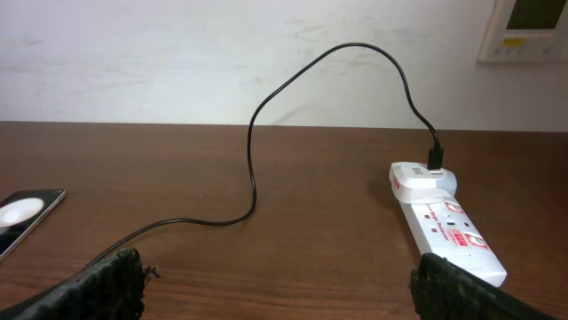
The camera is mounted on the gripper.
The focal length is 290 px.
- the phone side relative to gripper (left/right): left
- TCP approach distance the phone: 0.244 m
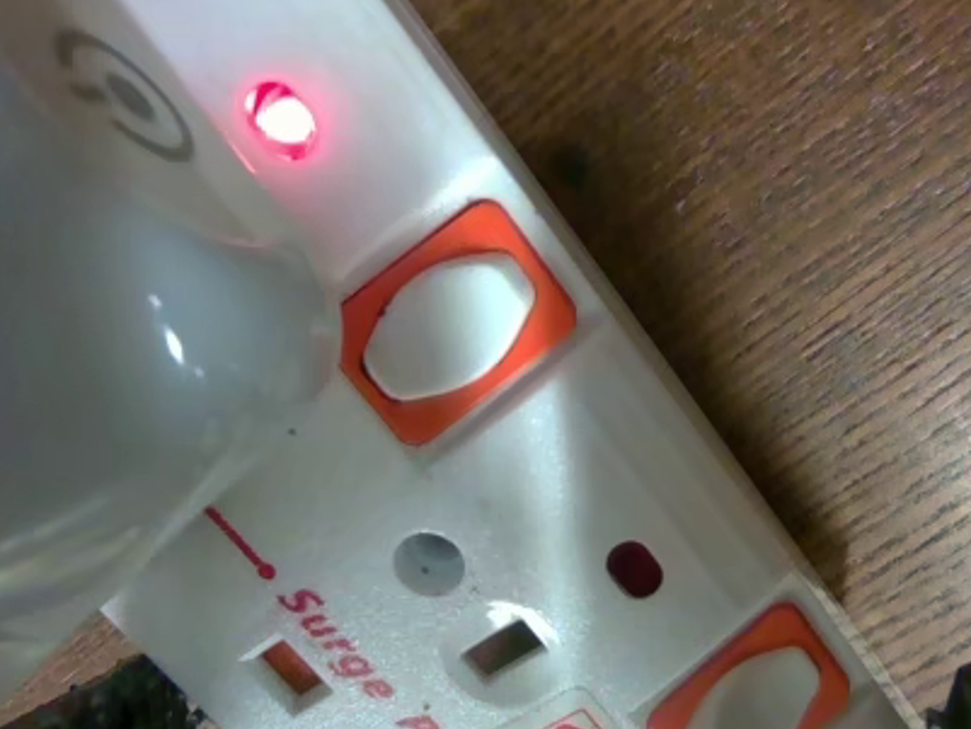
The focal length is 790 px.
- the orange switch located at (766, 691) side relative to gripper (left/right): right
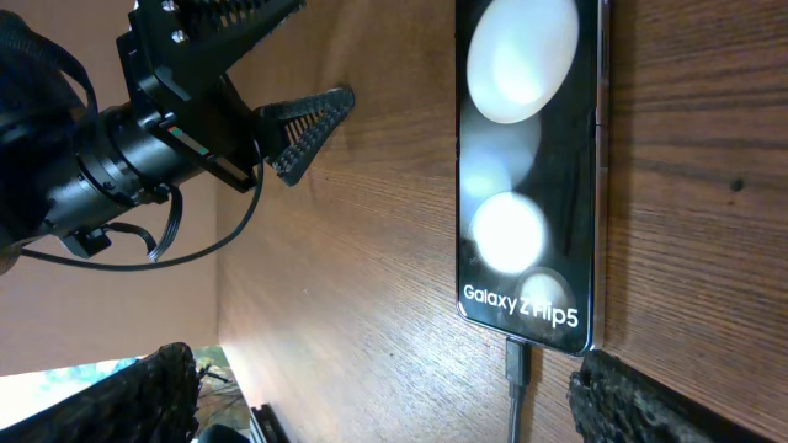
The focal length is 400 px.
- the phone side relative to gripper (left/right): right
